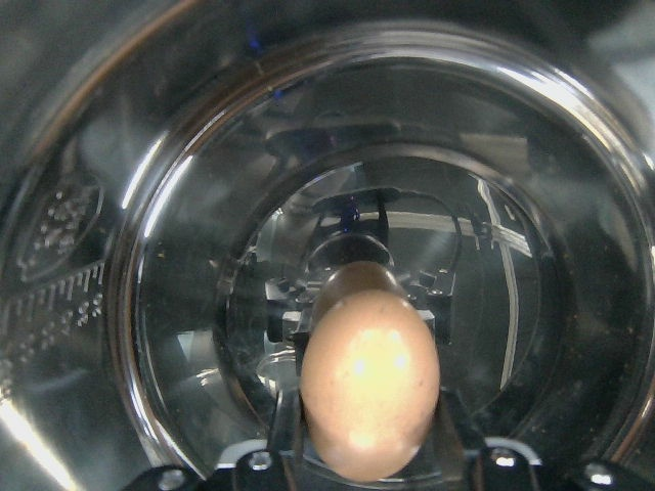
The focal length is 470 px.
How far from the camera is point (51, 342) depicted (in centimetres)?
13.4

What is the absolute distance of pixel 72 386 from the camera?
0.145 metres

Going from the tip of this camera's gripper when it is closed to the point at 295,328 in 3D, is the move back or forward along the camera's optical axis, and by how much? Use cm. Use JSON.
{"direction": "forward", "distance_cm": 5.7}

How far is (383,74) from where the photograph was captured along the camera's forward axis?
0.554 ft

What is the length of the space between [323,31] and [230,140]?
55 millimetres

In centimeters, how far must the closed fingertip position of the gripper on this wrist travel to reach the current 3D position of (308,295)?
6.7

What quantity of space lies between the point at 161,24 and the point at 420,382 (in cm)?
11.5

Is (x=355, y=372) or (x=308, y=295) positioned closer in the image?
(x=355, y=372)

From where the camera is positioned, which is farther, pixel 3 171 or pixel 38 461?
pixel 38 461

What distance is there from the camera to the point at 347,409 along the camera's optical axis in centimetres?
12.3

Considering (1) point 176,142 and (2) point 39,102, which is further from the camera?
(1) point 176,142

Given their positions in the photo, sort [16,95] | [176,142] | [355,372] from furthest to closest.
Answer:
[176,142], [355,372], [16,95]

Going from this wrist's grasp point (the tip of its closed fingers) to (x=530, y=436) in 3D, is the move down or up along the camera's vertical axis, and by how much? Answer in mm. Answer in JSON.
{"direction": "down", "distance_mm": 19}

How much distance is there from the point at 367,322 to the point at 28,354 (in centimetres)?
9.0

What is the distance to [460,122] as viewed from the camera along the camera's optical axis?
18.1 centimetres

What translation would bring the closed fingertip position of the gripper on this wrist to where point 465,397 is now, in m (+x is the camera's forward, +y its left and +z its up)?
(0.058, -0.049, -0.012)

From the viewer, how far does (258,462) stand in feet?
0.366

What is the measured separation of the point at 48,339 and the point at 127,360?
43mm

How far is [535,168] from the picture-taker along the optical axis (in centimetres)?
18.3

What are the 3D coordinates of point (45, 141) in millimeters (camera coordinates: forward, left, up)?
(107, 65, 23)

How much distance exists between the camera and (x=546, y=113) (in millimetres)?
164

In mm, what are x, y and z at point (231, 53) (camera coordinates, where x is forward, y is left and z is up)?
(150, 32, 61)

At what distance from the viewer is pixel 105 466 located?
5.93 inches

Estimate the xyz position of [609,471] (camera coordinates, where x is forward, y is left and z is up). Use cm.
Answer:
(10.4, -6.1, -5.0)

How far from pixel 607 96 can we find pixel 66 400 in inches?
7.63

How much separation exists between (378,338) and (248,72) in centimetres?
9.8

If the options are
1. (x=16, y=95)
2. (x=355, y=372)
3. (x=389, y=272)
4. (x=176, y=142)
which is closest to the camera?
(x=16, y=95)
